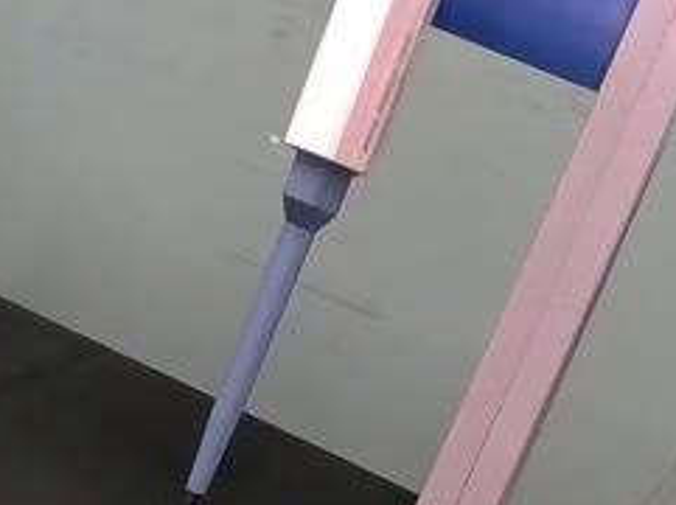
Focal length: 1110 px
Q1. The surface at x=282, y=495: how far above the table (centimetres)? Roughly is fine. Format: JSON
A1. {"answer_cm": 0}

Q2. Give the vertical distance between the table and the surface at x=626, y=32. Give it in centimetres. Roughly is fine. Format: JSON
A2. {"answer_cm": 22}

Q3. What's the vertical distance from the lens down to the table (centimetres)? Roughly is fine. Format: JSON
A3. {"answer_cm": 23}

